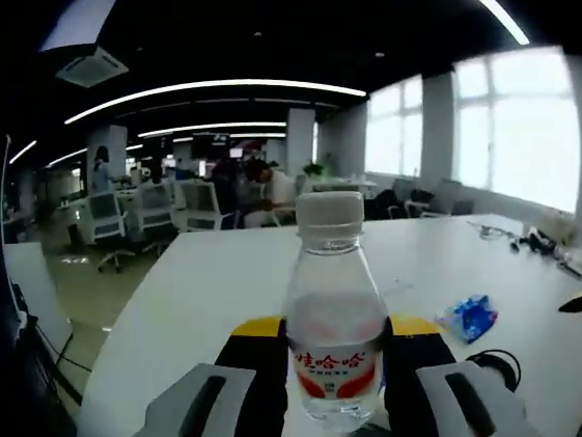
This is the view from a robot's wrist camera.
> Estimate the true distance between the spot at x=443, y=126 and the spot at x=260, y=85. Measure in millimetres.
3824mm
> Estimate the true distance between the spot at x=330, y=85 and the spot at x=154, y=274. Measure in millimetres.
4174mm
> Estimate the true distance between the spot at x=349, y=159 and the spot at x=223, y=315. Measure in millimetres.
5320mm
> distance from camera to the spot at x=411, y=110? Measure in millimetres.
2946mm
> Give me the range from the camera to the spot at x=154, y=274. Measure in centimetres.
56cm
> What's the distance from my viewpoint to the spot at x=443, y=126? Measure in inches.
90in
